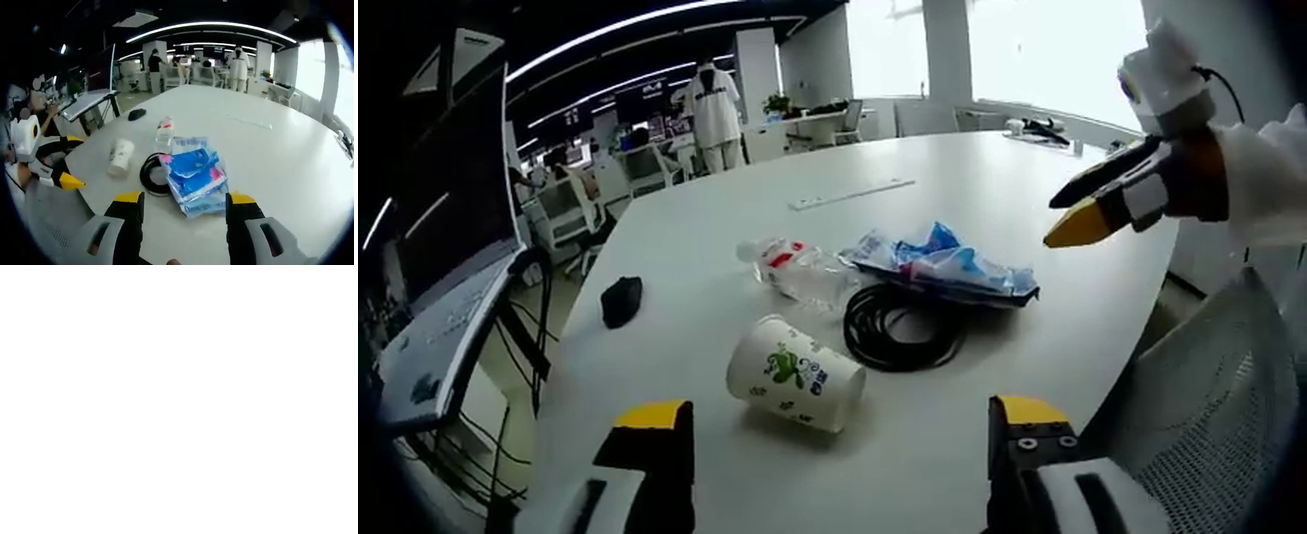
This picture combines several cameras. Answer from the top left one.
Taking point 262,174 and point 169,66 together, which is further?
point 169,66

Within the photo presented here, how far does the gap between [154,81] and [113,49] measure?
3217mm

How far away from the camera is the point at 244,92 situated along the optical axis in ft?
8.578

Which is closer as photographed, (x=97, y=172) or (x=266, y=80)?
(x=97, y=172)

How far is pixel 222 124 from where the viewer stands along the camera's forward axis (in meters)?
0.458

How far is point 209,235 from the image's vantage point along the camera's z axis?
154mm

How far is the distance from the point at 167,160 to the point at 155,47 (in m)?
5.647

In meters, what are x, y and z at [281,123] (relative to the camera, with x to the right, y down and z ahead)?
(0.551, -0.079, 0.473)

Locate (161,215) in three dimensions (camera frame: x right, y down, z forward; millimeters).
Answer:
(-41, 156, 191)

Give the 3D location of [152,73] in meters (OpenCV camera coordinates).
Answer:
(-0.918, -1.941, 3.078)

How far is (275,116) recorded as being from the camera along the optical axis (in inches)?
21.04

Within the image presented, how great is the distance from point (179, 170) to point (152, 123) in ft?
1.054

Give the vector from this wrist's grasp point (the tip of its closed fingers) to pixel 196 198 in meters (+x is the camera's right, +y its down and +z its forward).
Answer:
(0.014, 0.054, 0.061)

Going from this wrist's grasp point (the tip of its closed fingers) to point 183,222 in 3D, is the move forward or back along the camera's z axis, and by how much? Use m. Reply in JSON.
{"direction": "forward", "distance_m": 0.053}

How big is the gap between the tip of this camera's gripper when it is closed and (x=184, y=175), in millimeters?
75

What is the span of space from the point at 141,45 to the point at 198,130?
19.353 feet

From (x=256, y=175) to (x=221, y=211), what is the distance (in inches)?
5.91

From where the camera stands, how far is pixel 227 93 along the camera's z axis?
2.787 ft

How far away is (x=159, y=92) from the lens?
132.97 inches

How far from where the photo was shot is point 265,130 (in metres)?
0.418

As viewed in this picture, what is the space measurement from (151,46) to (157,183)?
18.790ft

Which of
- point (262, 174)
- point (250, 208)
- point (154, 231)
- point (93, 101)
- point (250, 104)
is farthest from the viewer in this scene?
point (250, 104)

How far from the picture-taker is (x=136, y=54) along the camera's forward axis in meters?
4.059

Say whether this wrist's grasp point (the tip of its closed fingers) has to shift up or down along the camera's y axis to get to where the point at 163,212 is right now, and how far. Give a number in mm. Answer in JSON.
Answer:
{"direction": "down", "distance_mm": 96}

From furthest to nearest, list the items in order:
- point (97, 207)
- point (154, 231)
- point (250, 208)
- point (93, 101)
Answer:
point (93, 101)
point (97, 207)
point (154, 231)
point (250, 208)

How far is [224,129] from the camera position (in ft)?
1.391
